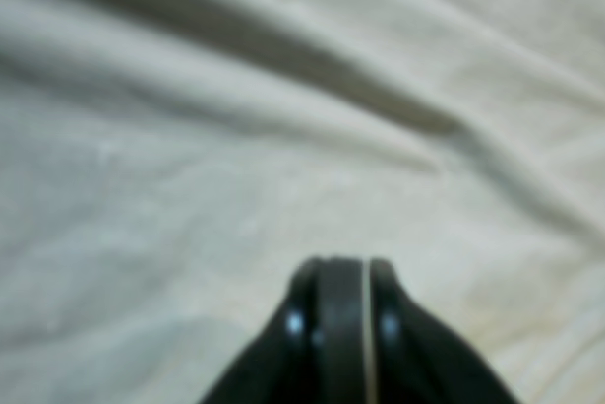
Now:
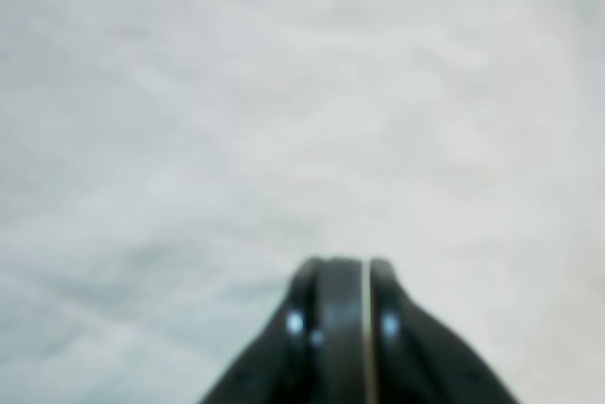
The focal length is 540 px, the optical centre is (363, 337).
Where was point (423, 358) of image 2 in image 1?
on the gripper
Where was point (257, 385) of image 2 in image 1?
on the gripper
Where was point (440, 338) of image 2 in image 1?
on the gripper
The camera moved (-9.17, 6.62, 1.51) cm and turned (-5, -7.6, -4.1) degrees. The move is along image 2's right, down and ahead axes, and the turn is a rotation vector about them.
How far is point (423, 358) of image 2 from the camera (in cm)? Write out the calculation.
Same point in image 1: it moves with the camera, so can't triangulate
Depth by eye ≈ 8.6 cm
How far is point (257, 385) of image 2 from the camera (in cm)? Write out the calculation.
Same point in image 1: it moves with the camera, so can't triangulate
Depth by eye ≈ 8.1 cm
